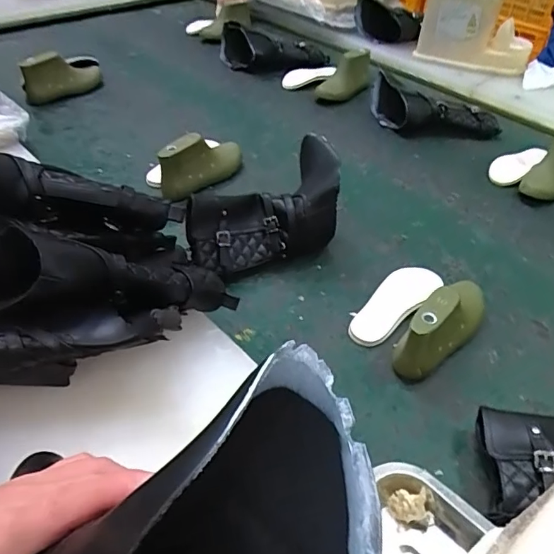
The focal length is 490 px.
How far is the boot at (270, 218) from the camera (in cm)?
65.9
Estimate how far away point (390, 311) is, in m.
0.636
